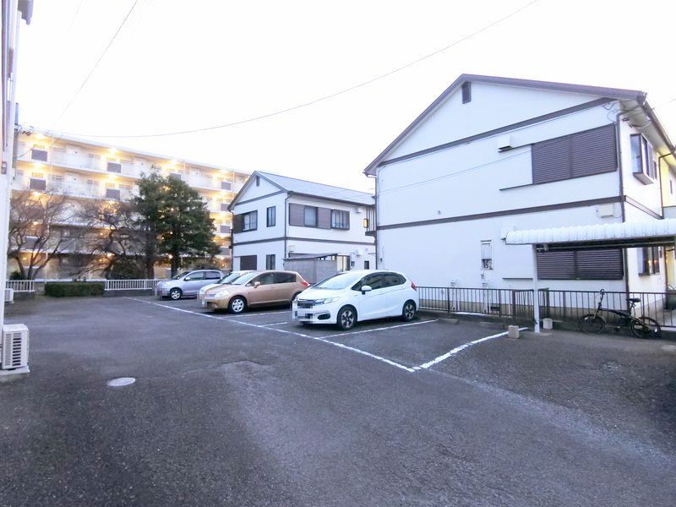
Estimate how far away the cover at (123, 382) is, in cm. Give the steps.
Edge pixels: (107, 384), (135, 380)
Physical size ≈ 38.9 cm
Apparent size = √((135 - 107)² + (384 - 380)²) = 28 px
Focal length ≈ 370 px
Depth = focal length × physical size / apparent size = 370 × 38.9 / 28 = 514.0 cm
